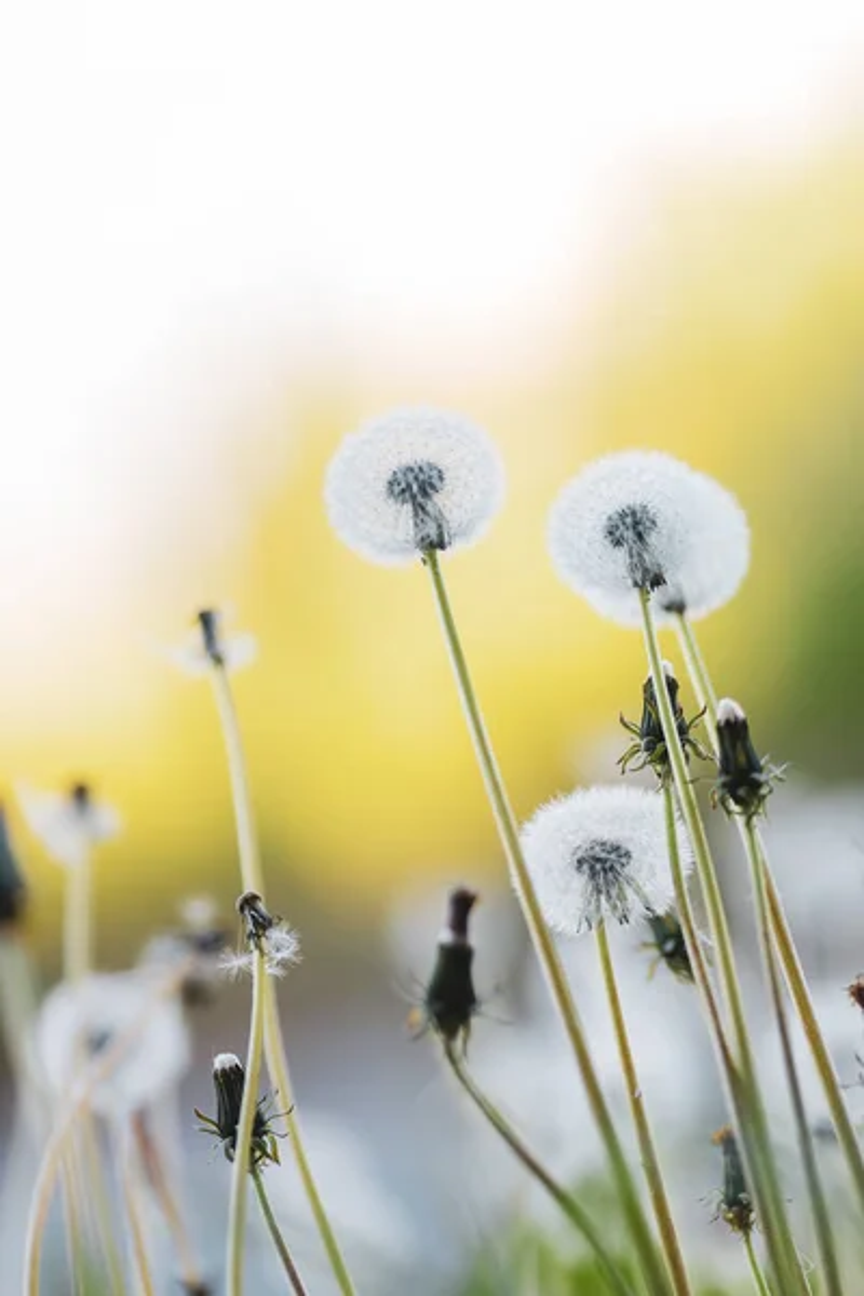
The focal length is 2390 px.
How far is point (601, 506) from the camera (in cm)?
63.9
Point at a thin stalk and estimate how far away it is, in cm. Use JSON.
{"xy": [167, 1202], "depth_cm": 78.3}
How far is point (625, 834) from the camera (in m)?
0.648
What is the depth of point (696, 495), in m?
0.639
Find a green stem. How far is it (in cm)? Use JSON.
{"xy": [547, 940], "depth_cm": 55.7}
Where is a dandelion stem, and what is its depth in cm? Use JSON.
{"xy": [271, 994], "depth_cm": 62.4}
